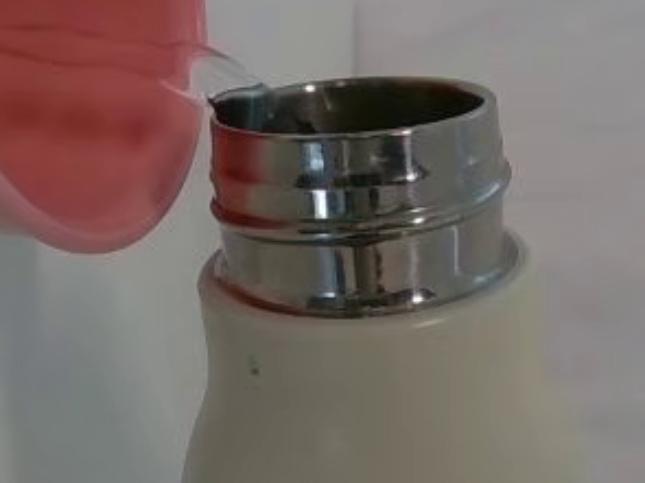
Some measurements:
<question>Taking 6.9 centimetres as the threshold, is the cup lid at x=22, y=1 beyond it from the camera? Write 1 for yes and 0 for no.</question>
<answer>1</answer>
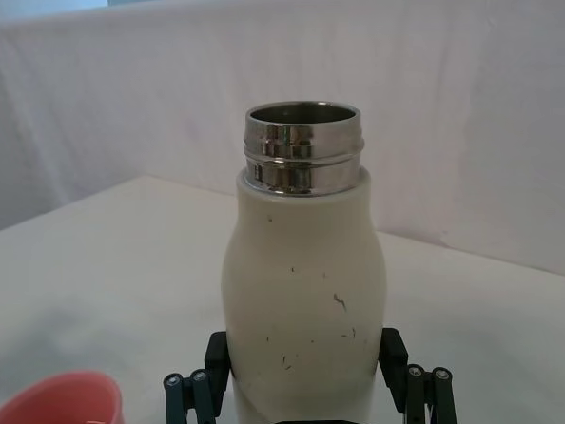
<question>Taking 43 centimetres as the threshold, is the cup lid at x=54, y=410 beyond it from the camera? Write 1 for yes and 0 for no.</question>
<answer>0</answer>
